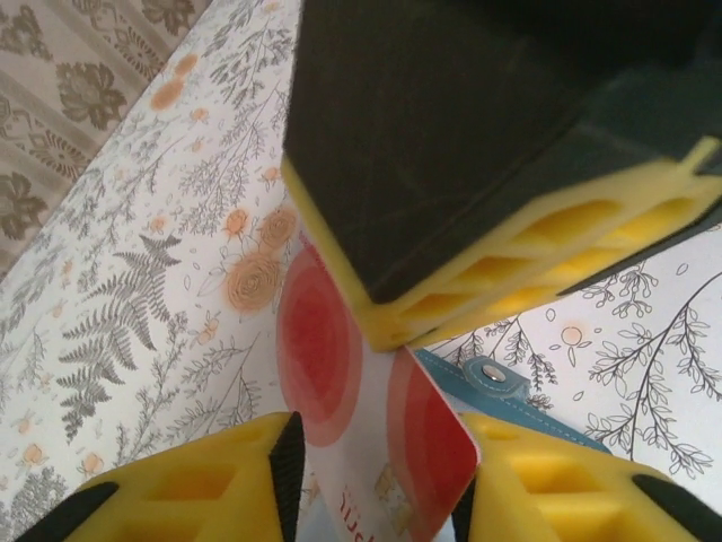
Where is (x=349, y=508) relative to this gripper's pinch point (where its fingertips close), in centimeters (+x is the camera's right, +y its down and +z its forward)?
(-0.5, 2.0, 0.7)

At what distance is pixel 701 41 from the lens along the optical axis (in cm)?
3.1

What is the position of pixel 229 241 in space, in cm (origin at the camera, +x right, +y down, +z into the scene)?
(-9.8, -2.2, 31.8)

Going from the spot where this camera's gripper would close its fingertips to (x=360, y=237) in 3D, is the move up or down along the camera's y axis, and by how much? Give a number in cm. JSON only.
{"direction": "up", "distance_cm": 3.8}

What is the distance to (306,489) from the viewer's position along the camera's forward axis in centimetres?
22.1

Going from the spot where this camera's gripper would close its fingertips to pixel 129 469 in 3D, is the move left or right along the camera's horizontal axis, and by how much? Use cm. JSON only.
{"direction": "left", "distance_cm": 3.8}

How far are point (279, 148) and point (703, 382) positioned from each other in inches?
11.76

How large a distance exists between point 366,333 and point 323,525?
16.8 centimetres

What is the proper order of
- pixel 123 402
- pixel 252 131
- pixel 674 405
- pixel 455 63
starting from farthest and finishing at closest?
pixel 252 131
pixel 123 402
pixel 674 405
pixel 455 63

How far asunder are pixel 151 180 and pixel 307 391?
338 mm

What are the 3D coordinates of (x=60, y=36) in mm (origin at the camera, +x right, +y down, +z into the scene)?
(-291, -224, 415)

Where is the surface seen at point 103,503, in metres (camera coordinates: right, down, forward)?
(-0.035, 0.031, 0.058)

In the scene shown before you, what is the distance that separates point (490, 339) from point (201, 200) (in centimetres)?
24.9

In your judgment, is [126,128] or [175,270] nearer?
[175,270]

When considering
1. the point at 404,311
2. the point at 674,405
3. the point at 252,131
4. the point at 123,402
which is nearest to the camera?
the point at 404,311

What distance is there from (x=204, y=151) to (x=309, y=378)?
12.40 inches

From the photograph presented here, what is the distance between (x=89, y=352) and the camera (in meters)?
0.321

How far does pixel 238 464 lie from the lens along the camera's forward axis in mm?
69

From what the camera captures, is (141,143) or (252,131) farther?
(141,143)

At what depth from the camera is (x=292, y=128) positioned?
0.221ft

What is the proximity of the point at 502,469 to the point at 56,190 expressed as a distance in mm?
522

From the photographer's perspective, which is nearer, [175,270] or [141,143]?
[175,270]

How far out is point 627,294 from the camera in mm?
206

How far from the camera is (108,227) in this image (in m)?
0.379

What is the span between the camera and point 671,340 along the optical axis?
0.192 m

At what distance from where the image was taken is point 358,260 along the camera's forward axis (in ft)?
0.179

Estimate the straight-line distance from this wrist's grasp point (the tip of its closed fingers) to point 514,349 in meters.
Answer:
0.140
